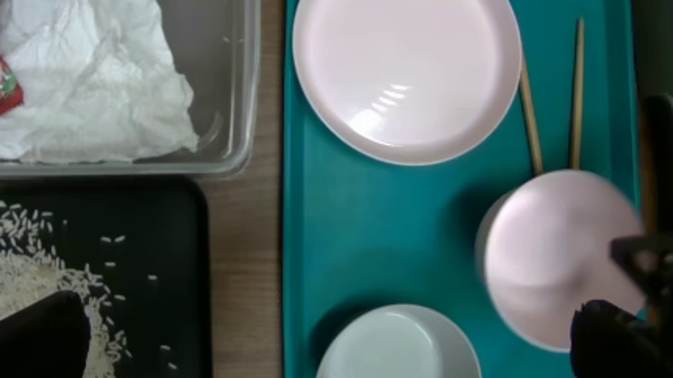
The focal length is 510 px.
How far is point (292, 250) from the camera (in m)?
0.38
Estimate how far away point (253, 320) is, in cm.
38.0
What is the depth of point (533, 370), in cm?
41.5
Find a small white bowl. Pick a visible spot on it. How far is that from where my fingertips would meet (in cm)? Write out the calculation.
Where the fingertips would meet: pixel (327, 320), depth ≈ 9.5 cm
Small white bowl: pixel (398, 372), depth ≈ 39.0 cm
Forward = object depth − fingertip depth = 39.0 − 9.5 = 29.5 cm
Right of the fingertips ≈ 5.2 cm
Down from the fingertips ≈ 14.5 cm
Distance = √(forward² + right² + down²) = √(29.5² + 5.2² + 14.5²) = 33.3 cm
